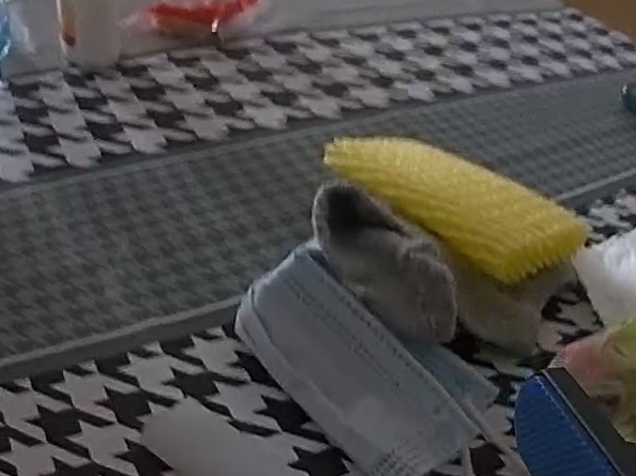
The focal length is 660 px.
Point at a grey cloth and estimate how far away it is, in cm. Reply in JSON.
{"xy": [387, 257], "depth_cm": 20.9}
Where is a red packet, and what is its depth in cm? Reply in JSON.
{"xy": [205, 10], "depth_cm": 45.4}
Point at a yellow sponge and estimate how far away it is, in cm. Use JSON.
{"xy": [456, 201], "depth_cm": 25.4}
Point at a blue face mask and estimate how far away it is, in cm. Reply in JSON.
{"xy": [361, 375], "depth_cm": 19.9}
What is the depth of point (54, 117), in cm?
36.9
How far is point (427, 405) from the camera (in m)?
0.190
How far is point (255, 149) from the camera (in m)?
0.348
